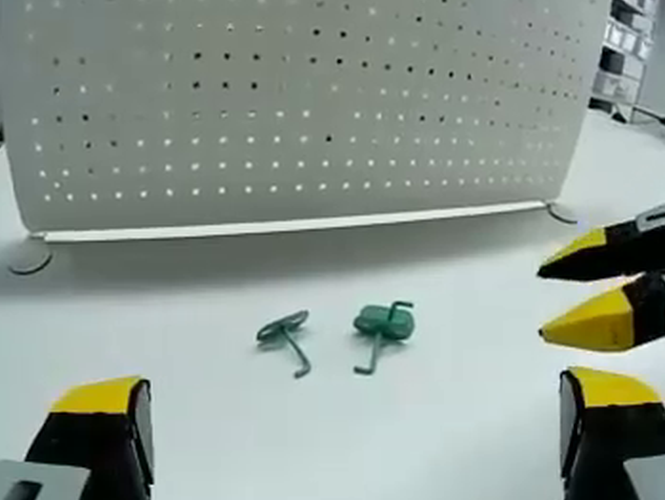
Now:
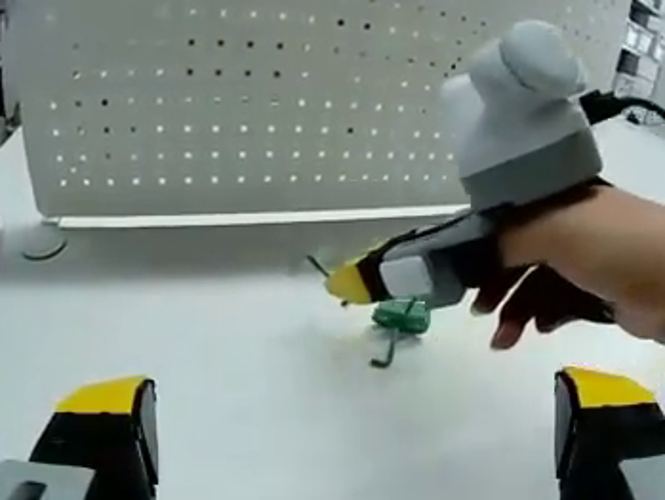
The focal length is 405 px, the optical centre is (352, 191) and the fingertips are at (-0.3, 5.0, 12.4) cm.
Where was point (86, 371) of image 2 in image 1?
[78, 376]
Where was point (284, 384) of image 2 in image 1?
[273, 392]
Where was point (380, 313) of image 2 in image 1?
[361, 321]
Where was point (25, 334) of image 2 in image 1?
[14, 347]
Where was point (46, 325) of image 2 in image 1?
[35, 338]
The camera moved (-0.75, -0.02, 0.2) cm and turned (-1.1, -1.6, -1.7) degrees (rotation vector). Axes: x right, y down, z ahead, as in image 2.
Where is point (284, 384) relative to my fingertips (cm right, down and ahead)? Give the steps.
Same point in image 1: (273, 392)
Lens distortion: too large to triangulate
Depth ≈ 24.4 cm
Right of the camera ≈ -4.5 cm
Down from the camera ≈ 12.8 cm
From the fingertips = (right, down, depth) − fingertips = (-4.5, 12.8, 24.4) − (-0.3, 5.0, 12.4) = (-4.2, 7.8, 12.0) cm
Would the fingertips close on that exact spot? no
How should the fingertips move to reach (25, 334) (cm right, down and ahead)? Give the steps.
Same point in image 1: (14, 347)
Lens distortion: too large to triangulate
Depth ≈ 21.4 cm
Right of the camera ≈ -24.5 cm
Down from the camera ≈ 10.7 cm
From the fingertips = (right, down, depth) − fingertips = (-24.5, 10.7, 21.4) − (-0.3, 5.0, 12.4) = (-24.2, 5.7, 9.0) cm
Would the fingertips close on that exact spot? no
